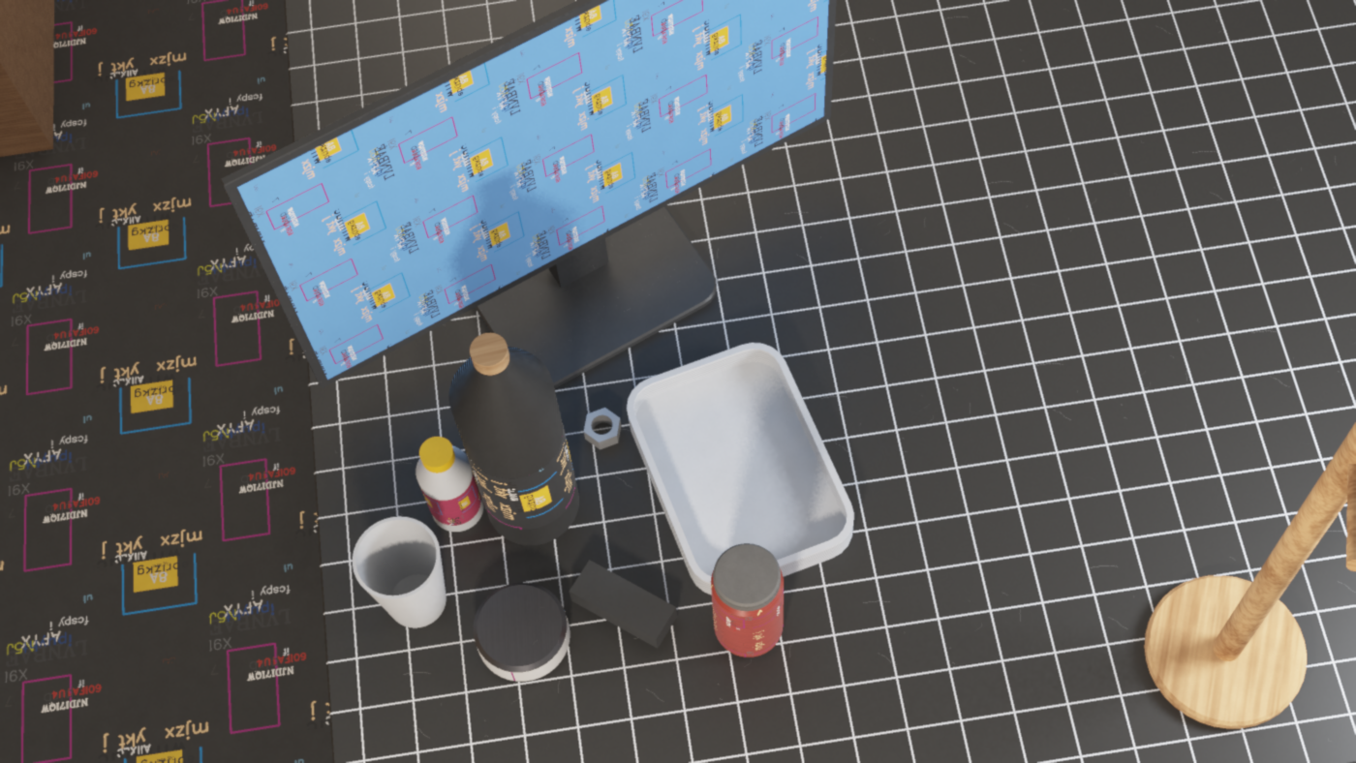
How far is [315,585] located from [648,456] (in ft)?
3.444

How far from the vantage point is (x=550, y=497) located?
1.673 m

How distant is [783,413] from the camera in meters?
1.797

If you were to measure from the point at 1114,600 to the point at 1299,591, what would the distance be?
6.58 inches

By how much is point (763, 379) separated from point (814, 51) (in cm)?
31.6

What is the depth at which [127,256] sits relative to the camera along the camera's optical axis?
9.576ft

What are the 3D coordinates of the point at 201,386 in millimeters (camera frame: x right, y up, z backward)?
(-714, -8, -2809)

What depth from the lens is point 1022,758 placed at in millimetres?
1639

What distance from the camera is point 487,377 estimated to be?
1503mm

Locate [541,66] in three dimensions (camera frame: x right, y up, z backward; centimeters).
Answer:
(-11.2, 25.9, -153.6)

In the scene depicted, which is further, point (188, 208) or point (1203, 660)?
point (188, 208)

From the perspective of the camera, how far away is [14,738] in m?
2.575

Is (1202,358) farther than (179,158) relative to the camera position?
No

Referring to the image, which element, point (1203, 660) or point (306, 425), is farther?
point (306, 425)

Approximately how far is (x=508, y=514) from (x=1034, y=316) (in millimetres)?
555

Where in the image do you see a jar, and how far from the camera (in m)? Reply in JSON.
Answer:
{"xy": [748, 599], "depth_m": 1.576}

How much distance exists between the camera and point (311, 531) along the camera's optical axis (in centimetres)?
269.5

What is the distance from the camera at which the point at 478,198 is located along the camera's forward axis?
1639 millimetres
